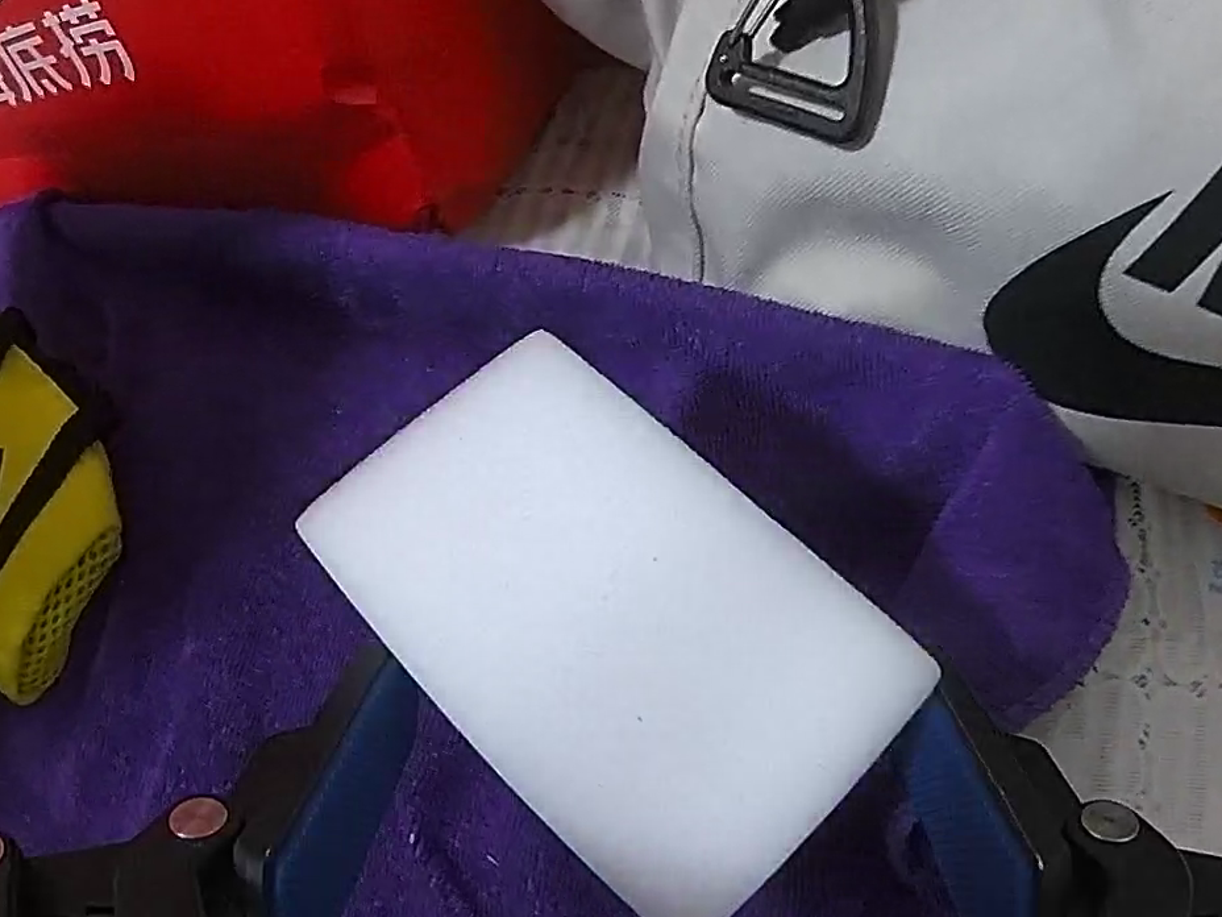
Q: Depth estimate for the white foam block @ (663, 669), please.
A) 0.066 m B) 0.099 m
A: B)
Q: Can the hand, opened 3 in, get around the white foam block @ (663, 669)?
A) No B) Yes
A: B)
